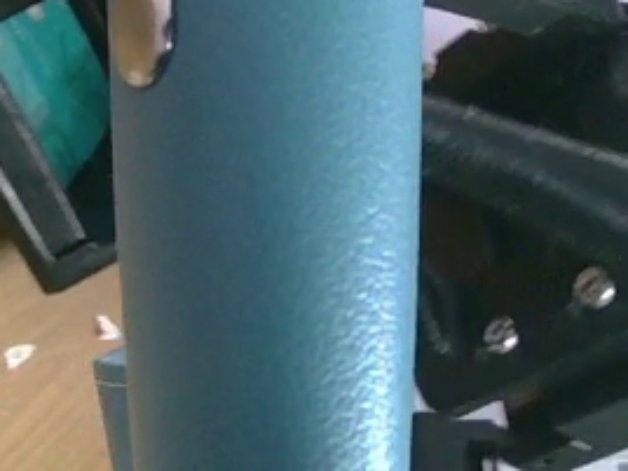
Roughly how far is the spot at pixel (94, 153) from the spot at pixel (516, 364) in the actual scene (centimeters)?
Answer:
32.7
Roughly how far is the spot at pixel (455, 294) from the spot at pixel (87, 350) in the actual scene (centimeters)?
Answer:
29.4
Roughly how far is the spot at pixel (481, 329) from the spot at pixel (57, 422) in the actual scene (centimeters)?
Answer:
28.4
